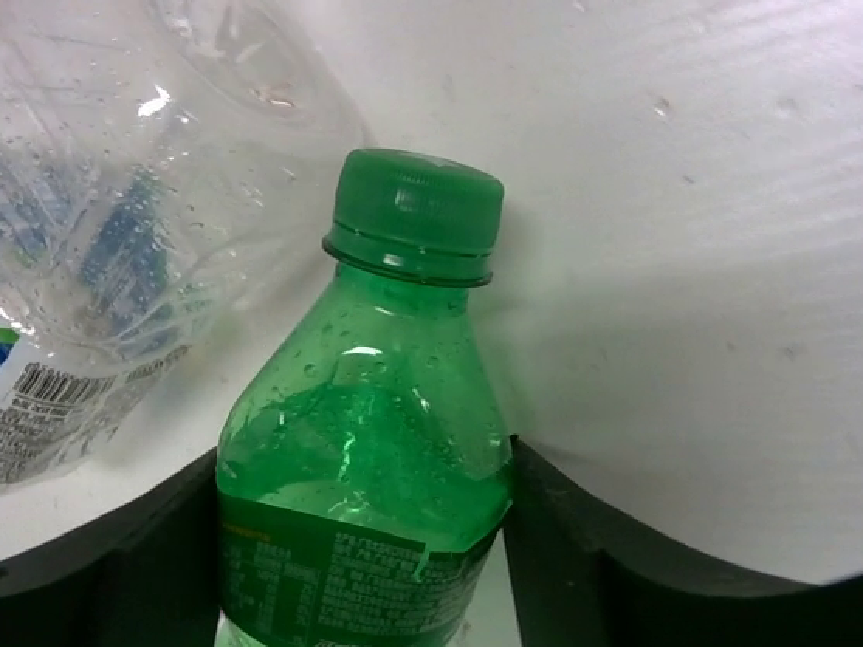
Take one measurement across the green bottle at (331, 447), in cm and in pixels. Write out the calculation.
Physical size ≈ 5.9 cm
Edge pixels: (218, 441), (509, 458)
Apparent size = √((509 - 218)² + (458 - 441)²) = 291 px
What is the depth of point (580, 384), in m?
0.137
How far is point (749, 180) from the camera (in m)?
0.111
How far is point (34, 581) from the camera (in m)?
0.071
